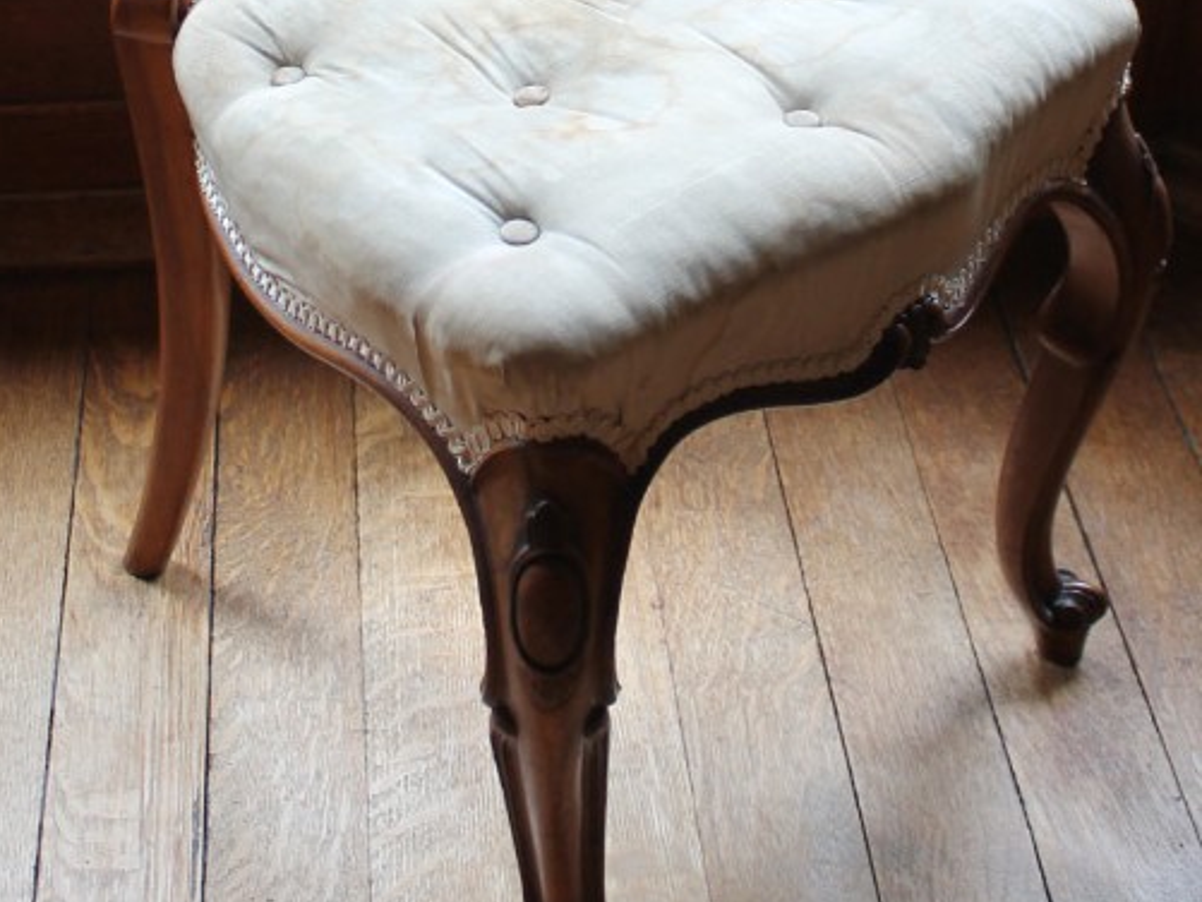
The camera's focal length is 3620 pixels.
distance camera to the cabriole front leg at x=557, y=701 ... 1.8 metres
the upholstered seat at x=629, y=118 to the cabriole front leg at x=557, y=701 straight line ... 0.3 metres
